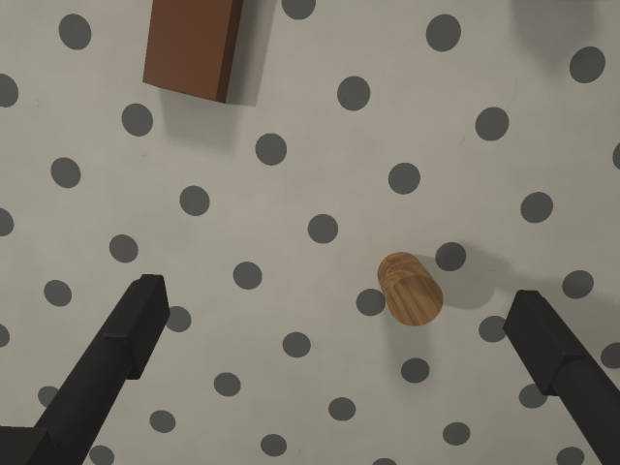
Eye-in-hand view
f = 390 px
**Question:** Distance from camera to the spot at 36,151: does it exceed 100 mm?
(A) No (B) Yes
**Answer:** B

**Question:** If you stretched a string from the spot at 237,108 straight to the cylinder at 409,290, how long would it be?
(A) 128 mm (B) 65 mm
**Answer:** A

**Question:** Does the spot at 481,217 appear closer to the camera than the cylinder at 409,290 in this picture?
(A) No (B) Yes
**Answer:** A

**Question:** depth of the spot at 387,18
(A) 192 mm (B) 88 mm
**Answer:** A

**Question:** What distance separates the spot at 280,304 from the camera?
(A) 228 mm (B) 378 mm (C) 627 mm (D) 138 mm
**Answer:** A

